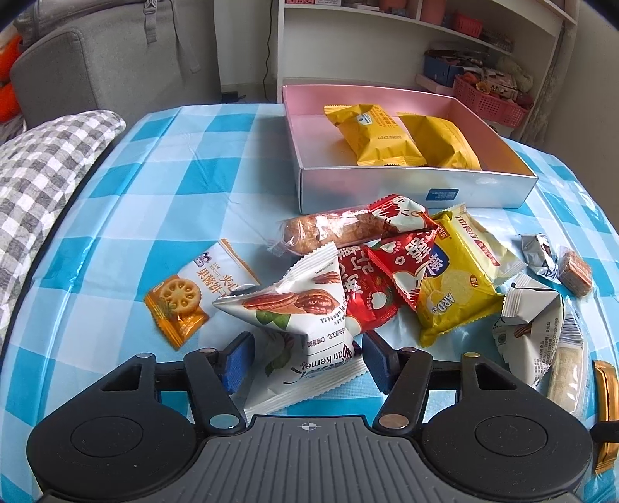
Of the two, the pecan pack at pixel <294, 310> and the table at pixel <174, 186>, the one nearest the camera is the pecan pack.
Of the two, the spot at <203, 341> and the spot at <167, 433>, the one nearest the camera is the spot at <167, 433>.
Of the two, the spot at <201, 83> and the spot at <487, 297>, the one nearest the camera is the spot at <487, 297>.
